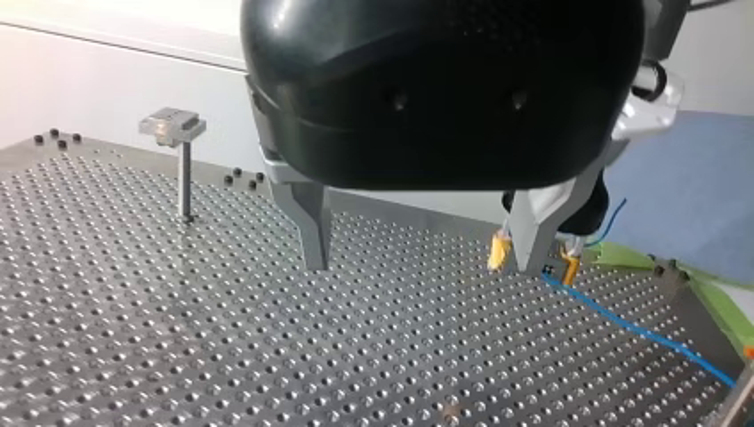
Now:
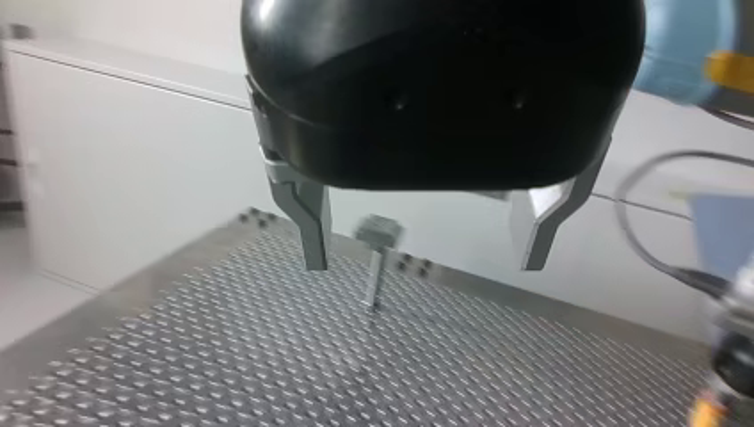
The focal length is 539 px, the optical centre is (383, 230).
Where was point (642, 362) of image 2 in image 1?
[471, 250]
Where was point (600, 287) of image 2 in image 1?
[458, 204]
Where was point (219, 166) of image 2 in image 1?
[42, 104]
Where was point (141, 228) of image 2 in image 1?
out of view
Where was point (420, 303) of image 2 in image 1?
[243, 213]
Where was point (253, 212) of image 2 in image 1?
[53, 134]
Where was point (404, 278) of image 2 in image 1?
[229, 191]
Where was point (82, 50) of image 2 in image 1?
out of view
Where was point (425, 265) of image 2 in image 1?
[256, 178]
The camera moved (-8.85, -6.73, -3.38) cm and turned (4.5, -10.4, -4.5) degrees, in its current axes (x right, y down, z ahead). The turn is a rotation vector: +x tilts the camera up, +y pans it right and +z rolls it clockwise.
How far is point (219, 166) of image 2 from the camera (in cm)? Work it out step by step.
In image 1: (42, 104)
Lens distortion: small
With the camera's turn undone = (42, 104) rotated by (-4.5, 10.4, 4.5) degrees = (178, 137)
Parallax in x = 178 - 219 = -41 px
Pixels from centre = 178 - 383 = -205 px
Depth = (focal length × move right - pixels from centre × move ahead) / parallax = (539 × (-8.85) - (-205) × (-3.38)) / (-41) = (-4770.15 - 692.9) / (-41) = -5463.05 / (-41) = 133.2 cm
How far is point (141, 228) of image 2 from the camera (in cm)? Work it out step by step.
In image 1: out of view, so can't triangulate
Estimated depth ≈ 152.2 cm
